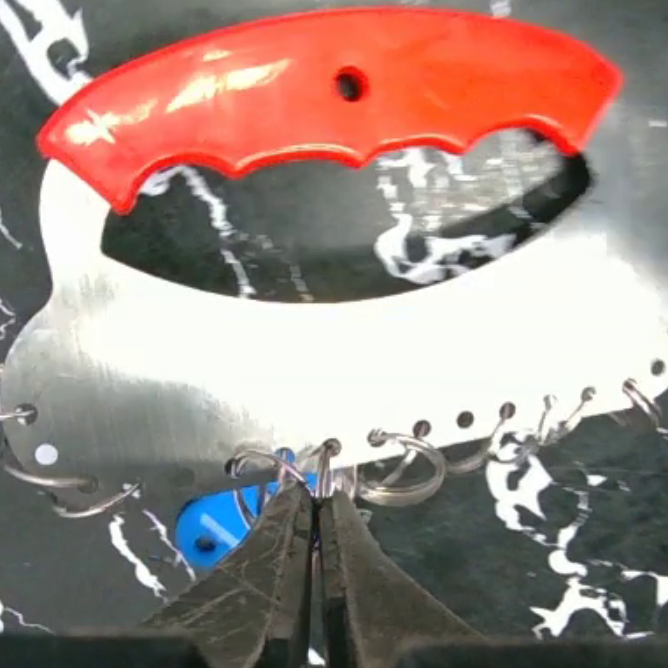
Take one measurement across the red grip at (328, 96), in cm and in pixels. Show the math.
Actual size ≈ 11.4 cm
Edges: (39, 136), (606, 59)
Size in pixels = sqrt((606 - 39)^2 + (136 - 59)^2) = 572 px
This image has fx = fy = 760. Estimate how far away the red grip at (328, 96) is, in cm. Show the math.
Depth = focal length * actual size / size in pixels = 760 * 11.4 / 572 = 15.1 cm
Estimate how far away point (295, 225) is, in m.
0.169
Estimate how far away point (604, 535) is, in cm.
22.0
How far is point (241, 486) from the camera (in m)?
0.195
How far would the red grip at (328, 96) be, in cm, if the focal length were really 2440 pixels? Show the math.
Depth = focal length * actual size / size in pixels = 2440 * 11.4 / 572 = 48.6 cm
